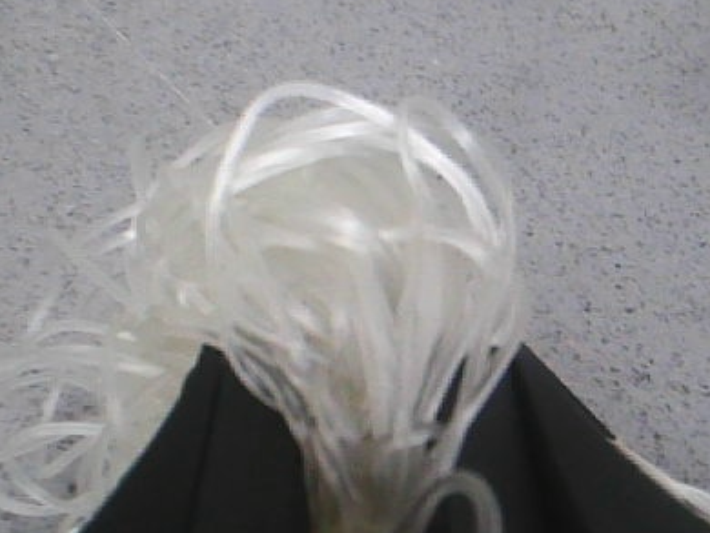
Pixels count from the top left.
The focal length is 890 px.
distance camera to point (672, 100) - 35 centimetres
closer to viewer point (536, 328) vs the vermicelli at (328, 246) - the vermicelli at (328, 246)
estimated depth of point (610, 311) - 30 centimetres
